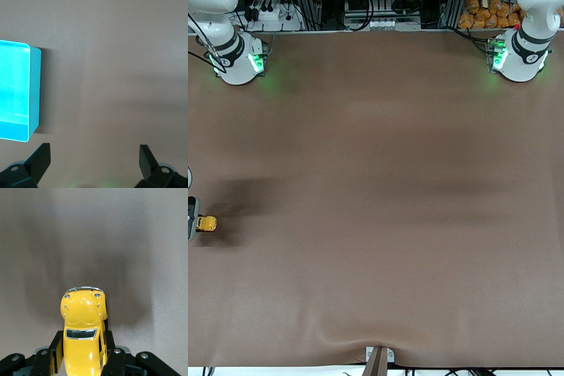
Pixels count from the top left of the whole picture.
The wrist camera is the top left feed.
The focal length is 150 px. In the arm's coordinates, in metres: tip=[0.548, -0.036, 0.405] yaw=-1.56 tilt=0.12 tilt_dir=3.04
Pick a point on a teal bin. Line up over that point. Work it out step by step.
Teal bin: at (35, 90)
Spot straight below the gripper: (103, 90)
Error right in the picture ≈ -0.233 m
Error up in the picture ≈ 0.012 m
Picture right, in the arm's axes = (cos(yaw), sin(yaw)) = (cos(-1.56), sin(-1.56)) = (0.011, -1.000)
Picture up, in the arm's axes = (-sin(yaw), cos(yaw)) = (1.000, 0.011)
Move = error right · picture right + error up · picture up = -0.233 · (0.011, -1.000) + 0.012 · (1.000, 0.011) = (0.009, 0.233) m
Goal = tip + move = (0.548, -0.036) + (0.009, 0.233) = (0.557, 0.197) m
Length of the move = √(0.009² + 0.233²) = 0.233 m
Lined up before the move (within 0.02 m)? 0.233 ≥ 0.02, so no
